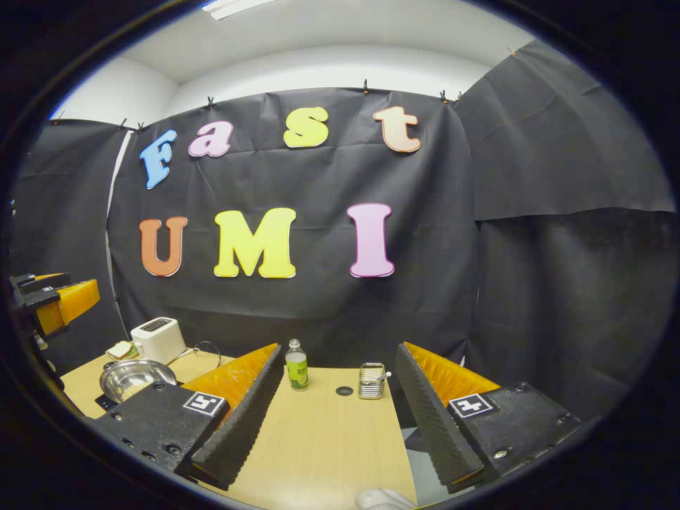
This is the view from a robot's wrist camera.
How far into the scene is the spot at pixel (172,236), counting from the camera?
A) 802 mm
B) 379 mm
A
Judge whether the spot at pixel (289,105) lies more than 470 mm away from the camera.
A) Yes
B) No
A
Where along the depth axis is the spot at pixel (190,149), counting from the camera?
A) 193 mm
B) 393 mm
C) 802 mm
C
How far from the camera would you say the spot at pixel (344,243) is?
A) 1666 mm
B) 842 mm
B
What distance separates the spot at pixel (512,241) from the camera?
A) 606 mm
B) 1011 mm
A
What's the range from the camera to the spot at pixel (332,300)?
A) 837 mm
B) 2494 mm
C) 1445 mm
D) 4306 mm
A
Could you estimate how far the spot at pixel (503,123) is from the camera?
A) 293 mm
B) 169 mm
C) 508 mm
C
